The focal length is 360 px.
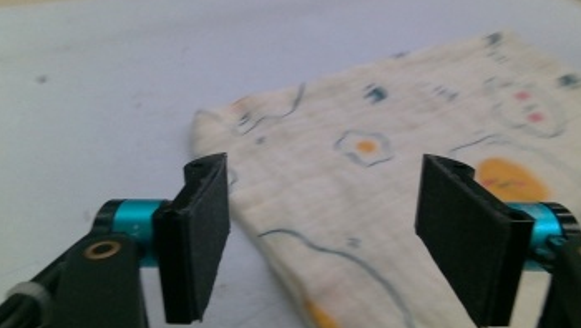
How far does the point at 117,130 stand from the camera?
0.183 meters

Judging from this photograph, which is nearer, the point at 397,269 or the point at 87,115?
the point at 397,269

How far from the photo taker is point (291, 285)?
0.140 m

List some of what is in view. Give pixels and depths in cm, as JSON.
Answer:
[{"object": "cloth", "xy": [435, 131], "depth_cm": 21.5}]

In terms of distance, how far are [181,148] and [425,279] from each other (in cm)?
12.8

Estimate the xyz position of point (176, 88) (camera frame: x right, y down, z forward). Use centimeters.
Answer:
(-6.7, -4.4, 21.0)

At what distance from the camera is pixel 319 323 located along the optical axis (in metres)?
0.130

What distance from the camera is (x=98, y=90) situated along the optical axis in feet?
0.658

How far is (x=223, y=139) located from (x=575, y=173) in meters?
0.201

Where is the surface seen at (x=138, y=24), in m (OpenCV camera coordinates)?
(-0.107, -0.099, 0.252)

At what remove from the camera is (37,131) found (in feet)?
0.574

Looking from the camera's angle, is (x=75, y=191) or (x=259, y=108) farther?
(x=259, y=108)

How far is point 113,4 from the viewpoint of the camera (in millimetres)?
267

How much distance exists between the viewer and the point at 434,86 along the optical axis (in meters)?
0.247

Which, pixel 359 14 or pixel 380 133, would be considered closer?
pixel 380 133

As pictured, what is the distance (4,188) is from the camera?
152mm

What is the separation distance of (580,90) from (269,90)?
0.783ft
